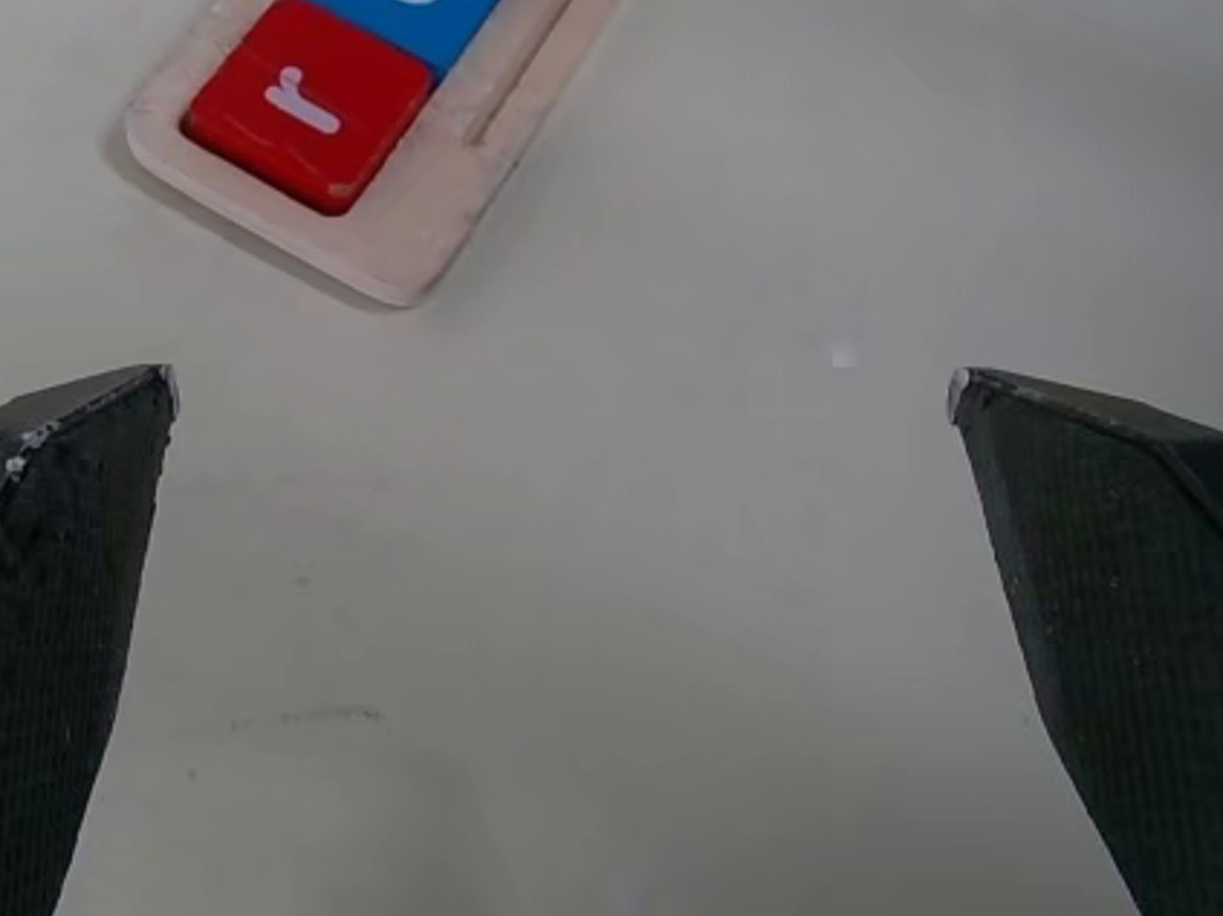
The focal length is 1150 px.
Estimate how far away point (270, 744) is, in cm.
14.6
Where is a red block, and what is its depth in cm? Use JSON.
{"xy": [310, 102], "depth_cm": 19.1}
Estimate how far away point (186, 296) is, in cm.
17.6
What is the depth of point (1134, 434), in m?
0.076
